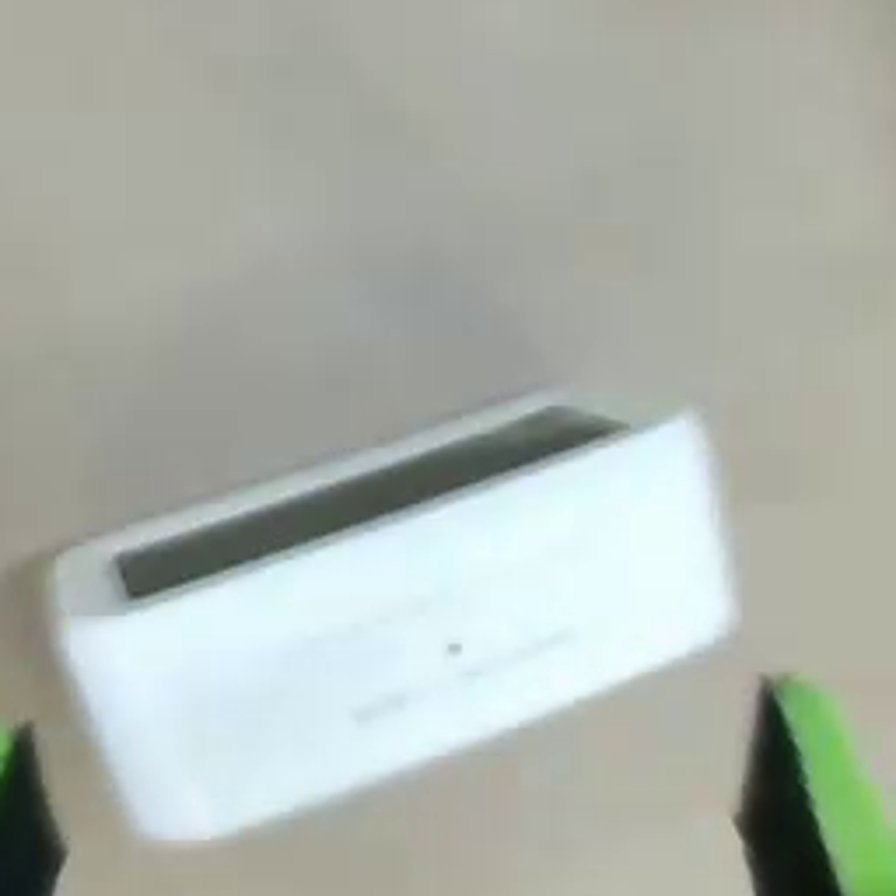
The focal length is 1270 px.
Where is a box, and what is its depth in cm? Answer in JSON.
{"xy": [397, 610], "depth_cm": 23.3}
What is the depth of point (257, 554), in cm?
24.0
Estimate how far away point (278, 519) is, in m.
0.27
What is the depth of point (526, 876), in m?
0.32
